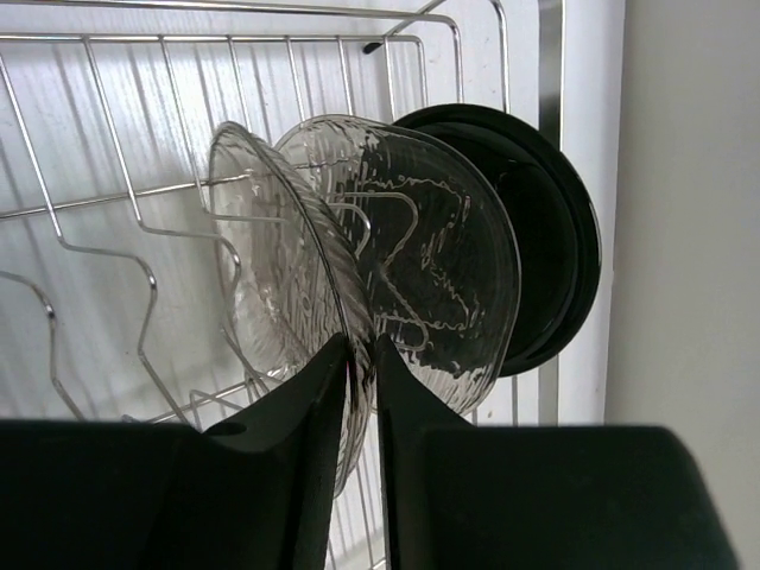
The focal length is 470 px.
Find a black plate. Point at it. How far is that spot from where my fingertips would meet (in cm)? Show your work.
Where the fingertips would meet: at (360, 343), depth ≈ 14.9 cm
Black plate: at (539, 187), depth ≈ 21.1 cm
Ahead = object depth - fingertip depth = 21.1 - 14.9 = 6.2 cm
Right of the fingertips ≈ 7.9 cm
Down from the fingertips ≈ -6.4 cm
Total distance = sqrt(ahead^2 + right^2 + down^2) = sqrt(6.2^2 + 7.9^2 + (-6.4)^2) = 11.9 cm
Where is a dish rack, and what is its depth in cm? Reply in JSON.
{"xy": [116, 92], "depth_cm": 21.3}
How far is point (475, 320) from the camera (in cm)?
18.7
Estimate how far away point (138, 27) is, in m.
0.213
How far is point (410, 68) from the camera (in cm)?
30.7
